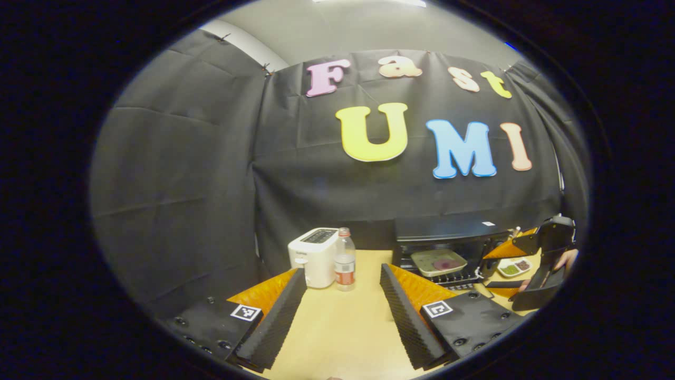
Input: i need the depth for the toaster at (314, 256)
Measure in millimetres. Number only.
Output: 466
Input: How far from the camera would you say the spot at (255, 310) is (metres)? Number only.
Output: 0.064
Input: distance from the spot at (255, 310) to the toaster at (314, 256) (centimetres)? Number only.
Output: 42.5
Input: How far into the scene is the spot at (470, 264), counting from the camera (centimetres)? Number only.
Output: 39.2
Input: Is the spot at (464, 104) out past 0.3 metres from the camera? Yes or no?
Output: Yes.
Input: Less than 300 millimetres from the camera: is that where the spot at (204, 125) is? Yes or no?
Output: No.
